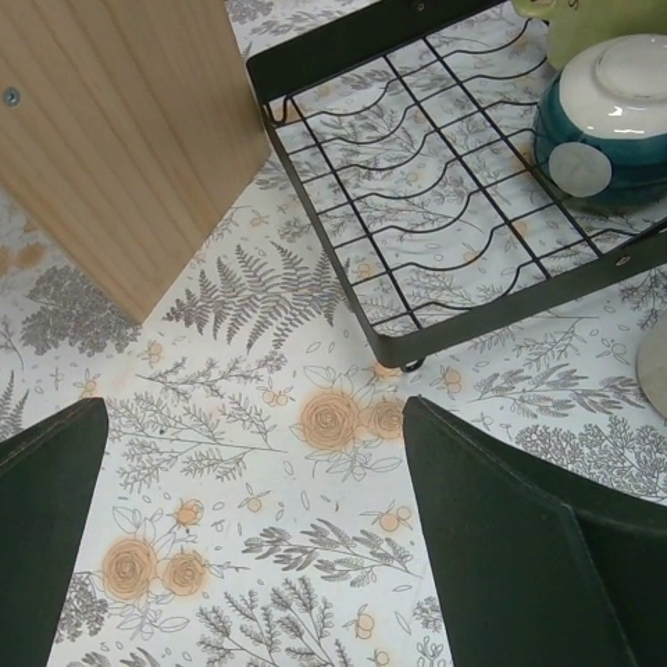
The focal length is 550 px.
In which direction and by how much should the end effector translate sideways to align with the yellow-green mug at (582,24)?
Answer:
23.2 centimetres to the right
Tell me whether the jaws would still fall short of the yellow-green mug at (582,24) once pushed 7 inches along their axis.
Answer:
yes
